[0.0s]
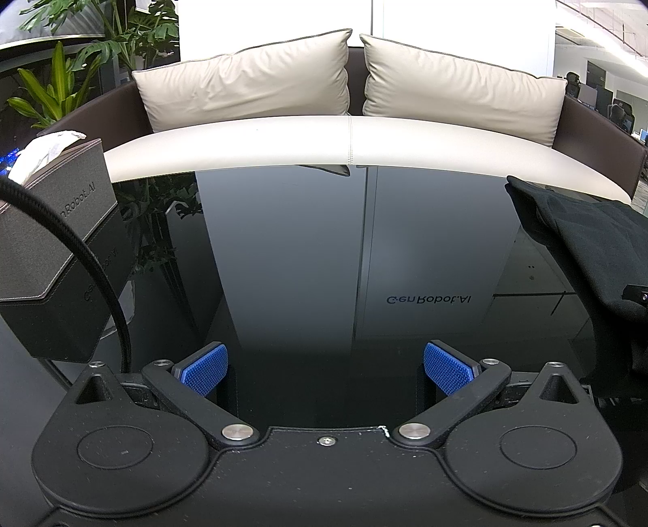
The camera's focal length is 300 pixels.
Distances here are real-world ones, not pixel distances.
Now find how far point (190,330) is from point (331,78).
43.9 inches
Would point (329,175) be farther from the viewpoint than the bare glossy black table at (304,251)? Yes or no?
yes
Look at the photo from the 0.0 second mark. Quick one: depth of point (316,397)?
5.6 inches
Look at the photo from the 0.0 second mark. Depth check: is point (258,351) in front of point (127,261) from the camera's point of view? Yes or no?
yes
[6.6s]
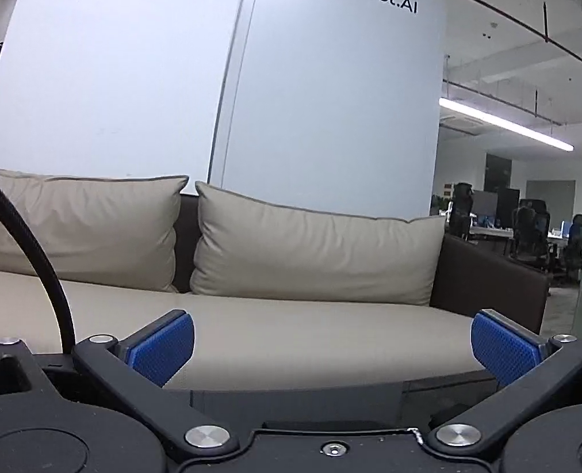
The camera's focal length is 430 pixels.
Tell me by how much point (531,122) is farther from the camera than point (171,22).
141.6 inches
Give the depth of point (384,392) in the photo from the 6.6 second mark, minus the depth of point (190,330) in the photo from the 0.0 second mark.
17.1 inches
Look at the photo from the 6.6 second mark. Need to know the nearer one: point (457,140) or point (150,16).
point (150,16)
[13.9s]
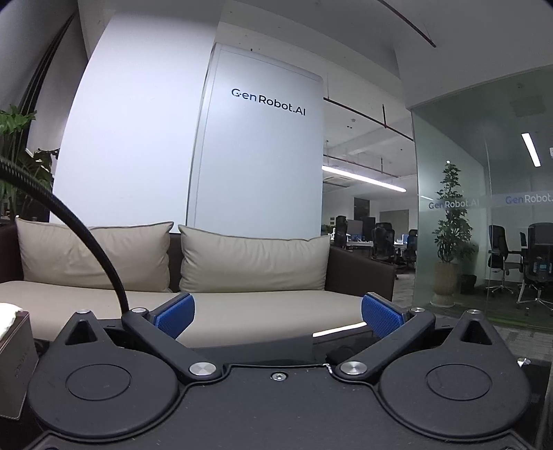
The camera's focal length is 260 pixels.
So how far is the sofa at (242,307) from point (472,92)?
110.6 inches
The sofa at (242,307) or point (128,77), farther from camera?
point (128,77)
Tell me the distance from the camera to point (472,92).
70.5 inches
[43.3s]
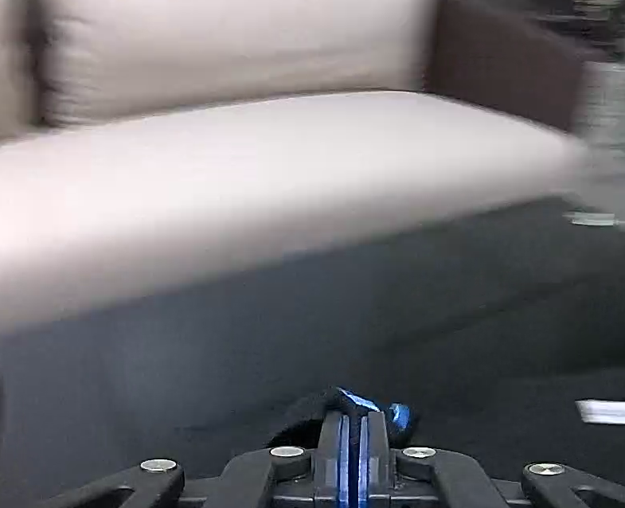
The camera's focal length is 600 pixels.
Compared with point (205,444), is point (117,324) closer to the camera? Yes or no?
no
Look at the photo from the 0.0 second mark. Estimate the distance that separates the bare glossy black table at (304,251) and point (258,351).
4.0 inches
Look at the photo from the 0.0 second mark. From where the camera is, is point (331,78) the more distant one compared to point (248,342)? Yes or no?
yes
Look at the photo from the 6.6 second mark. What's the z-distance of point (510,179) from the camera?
207.2 inches
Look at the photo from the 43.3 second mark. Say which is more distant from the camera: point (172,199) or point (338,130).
point (338,130)
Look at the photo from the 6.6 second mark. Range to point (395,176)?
70.8 inches
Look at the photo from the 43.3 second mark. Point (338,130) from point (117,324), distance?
26.9 inches
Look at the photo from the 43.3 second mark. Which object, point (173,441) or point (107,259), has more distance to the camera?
point (107,259)
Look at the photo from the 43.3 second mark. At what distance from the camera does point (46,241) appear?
27.4 inches
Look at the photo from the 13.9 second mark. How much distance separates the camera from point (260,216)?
68.3 inches
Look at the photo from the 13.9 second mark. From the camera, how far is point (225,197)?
64.0 inches
